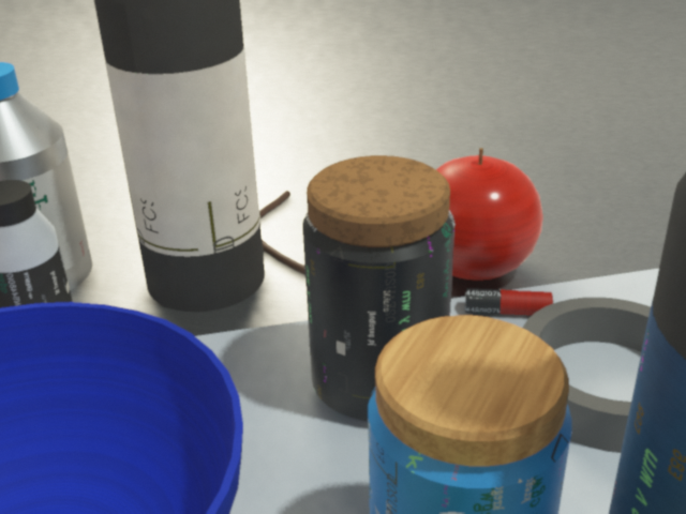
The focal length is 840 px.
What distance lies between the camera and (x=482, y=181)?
49.0cm

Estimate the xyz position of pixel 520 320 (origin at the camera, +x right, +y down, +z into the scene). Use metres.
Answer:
(0.104, 0.037, 0.493)

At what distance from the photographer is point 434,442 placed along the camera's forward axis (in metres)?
0.27

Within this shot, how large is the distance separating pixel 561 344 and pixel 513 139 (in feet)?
0.92

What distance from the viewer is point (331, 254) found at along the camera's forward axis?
14.68 inches

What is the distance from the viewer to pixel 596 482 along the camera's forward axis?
38.7 centimetres

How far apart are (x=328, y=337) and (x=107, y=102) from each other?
0.50 metres

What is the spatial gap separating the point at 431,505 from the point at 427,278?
0.12 metres

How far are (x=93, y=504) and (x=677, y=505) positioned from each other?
250mm

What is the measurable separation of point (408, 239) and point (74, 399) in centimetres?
17.4

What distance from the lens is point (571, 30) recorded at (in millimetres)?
950

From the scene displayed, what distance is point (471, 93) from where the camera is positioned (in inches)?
31.40

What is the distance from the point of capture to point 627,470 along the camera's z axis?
0.27 meters

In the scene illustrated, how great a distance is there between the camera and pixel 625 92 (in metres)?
0.79

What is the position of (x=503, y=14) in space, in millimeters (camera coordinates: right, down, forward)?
(192, -291, 1010)

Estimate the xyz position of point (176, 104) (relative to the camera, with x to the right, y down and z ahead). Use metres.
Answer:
(-0.087, -0.080, 0.439)

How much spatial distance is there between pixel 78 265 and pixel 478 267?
9.88 inches

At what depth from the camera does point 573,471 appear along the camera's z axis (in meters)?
0.39
